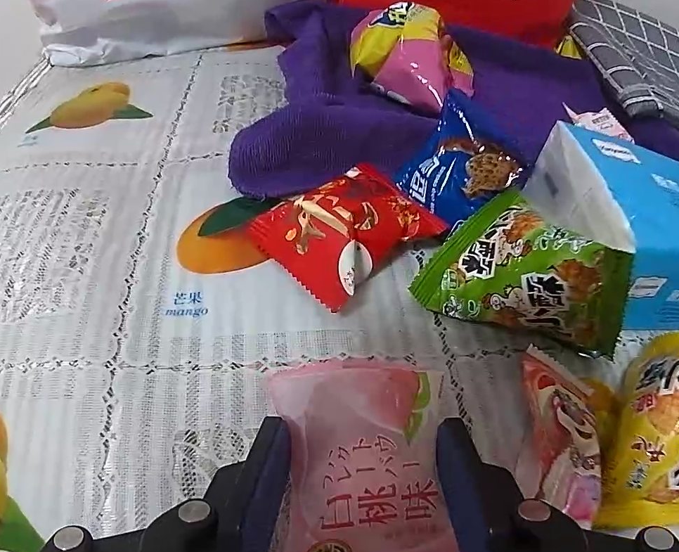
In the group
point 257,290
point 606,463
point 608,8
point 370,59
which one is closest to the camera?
point 606,463

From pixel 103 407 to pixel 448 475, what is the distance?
112 mm

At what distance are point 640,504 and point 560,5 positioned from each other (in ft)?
1.387

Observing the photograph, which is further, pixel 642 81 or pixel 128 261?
pixel 642 81

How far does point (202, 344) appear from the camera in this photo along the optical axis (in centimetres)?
14.9

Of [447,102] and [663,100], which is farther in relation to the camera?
[663,100]

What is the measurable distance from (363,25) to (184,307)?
0.754ft

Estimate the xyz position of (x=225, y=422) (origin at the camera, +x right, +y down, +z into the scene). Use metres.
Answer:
(-0.038, 0.047, 0.131)

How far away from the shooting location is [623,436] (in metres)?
0.121

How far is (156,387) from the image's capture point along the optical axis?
0.135 meters

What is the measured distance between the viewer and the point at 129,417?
0.126m

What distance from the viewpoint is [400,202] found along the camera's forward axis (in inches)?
7.01

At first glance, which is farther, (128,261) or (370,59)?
(370,59)

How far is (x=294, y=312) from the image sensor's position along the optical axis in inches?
6.39

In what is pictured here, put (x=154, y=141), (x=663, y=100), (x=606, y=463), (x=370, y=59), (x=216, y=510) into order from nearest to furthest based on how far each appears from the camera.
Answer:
(x=216, y=510) < (x=606, y=463) < (x=154, y=141) < (x=370, y=59) < (x=663, y=100)

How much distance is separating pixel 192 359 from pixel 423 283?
0.307 ft

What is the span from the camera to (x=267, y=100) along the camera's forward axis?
0.260m

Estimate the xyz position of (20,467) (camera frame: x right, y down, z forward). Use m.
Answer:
(-0.110, 0.061, 0.106)

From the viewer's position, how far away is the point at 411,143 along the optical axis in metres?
0.197

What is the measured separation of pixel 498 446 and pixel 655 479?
61mm

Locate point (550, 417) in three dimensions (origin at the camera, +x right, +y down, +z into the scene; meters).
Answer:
(0.068, 0.045, 0.122)

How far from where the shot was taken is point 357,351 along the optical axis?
0.155 meters

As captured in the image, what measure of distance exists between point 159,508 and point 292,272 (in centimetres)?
9.9
